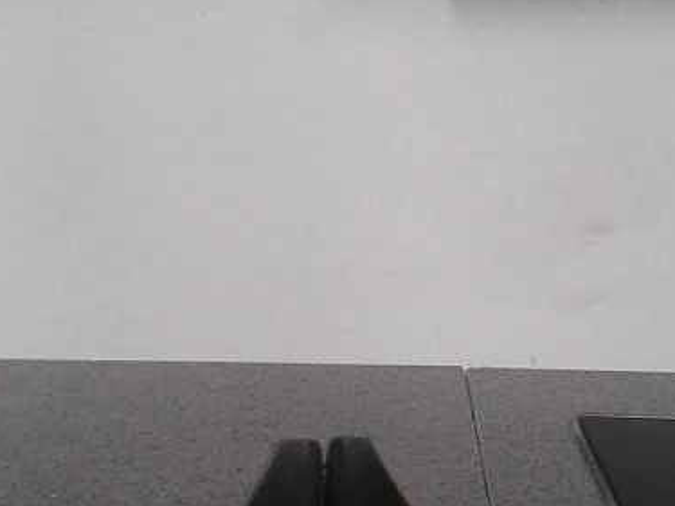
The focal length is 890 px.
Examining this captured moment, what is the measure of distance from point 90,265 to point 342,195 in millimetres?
192

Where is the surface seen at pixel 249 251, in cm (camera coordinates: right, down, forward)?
(-6.3, -0.1, 63.1)

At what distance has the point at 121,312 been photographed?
2.131 feet

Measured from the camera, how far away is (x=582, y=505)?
16.65 inches

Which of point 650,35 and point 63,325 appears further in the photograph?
point 63,325

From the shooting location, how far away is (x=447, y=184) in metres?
0.61

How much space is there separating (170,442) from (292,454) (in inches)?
15.86

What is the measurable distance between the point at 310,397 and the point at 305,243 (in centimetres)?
11.7

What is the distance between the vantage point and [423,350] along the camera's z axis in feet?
2.07

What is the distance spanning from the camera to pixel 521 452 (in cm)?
48.1

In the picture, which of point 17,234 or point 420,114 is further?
point 17,234

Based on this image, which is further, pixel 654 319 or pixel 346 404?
pixel 654 319

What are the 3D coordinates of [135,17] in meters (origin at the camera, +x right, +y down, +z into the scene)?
(-0.137, -0.160, 0.609)

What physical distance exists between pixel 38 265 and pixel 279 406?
22.6 centimetres

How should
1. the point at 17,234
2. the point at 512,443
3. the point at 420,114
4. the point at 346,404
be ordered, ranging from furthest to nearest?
the point at 17,234 → the point at 420,114 → the point at 346,404 → the point at 512,443

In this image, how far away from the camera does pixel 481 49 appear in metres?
0.59

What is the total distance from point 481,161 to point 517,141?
0.03 metres

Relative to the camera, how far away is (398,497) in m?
0.10

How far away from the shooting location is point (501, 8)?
584mm

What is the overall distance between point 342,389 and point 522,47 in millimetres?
252

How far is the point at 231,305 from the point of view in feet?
2.10

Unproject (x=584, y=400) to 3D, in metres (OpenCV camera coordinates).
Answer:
(0.154, 0.093, 0.559)

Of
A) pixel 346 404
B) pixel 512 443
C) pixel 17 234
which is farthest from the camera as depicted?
pixel 17 234
